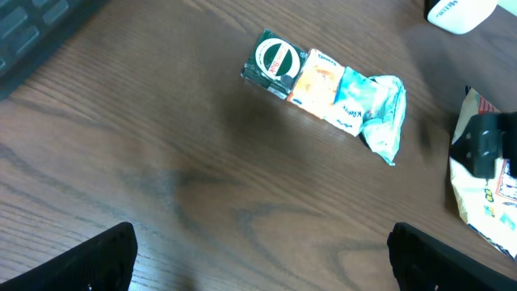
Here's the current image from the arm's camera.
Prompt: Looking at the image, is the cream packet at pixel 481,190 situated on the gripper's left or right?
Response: Right.

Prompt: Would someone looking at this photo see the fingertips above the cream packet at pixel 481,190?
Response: No.

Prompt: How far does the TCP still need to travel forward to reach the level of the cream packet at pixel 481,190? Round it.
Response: Approx. 21 cm.

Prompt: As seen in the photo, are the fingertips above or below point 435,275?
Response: Above.

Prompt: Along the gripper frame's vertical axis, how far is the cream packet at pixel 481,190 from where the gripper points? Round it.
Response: Down: 13 cm.

